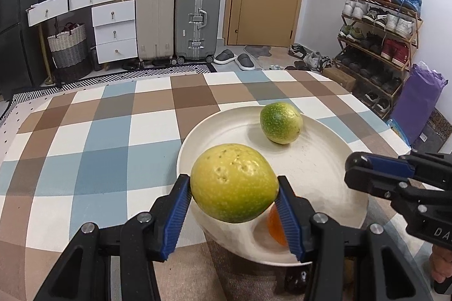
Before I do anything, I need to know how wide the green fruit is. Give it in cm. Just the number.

4.6

